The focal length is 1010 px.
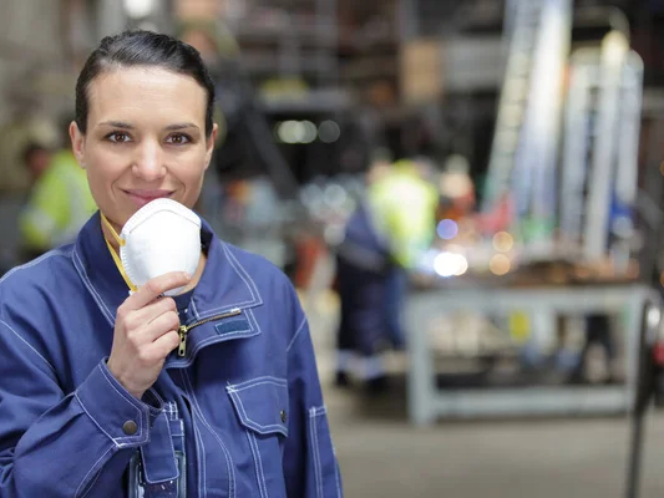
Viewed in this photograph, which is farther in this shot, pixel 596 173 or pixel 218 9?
pixel 218 9

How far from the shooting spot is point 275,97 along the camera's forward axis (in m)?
27.6

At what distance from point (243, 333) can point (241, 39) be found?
28483 mm

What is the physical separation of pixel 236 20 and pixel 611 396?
2247cm

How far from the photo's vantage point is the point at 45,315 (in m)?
1.50

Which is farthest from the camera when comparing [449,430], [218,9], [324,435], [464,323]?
[218,9]

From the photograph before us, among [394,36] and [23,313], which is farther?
[394,36]

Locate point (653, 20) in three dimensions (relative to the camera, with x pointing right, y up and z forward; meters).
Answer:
(7.40, 5.26, 23.33)

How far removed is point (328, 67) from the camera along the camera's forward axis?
30752 millimetres

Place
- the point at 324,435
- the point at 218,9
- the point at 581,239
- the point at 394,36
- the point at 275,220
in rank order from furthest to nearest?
1. the point at 394,36
2. the point at 218,9
3. the point at 275,220
4. the point at 581,239
5. the point at 324,435

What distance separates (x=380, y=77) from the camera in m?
32.2

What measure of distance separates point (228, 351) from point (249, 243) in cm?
1242

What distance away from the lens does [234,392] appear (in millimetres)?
1592

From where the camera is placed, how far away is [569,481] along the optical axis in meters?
6.06

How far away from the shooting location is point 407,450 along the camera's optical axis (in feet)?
22.6

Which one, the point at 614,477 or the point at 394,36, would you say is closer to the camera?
the point at 614,477

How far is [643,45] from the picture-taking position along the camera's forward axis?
2392 centimetres

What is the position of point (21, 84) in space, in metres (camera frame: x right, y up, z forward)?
(-3.70, 1.97, 11.96)

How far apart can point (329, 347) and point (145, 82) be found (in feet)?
33.2

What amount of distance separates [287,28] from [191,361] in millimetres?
29104

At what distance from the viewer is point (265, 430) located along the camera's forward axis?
1.62 metres

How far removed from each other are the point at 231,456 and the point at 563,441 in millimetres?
5800

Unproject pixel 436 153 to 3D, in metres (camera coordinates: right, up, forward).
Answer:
(2.69, 2.45, 25.99)
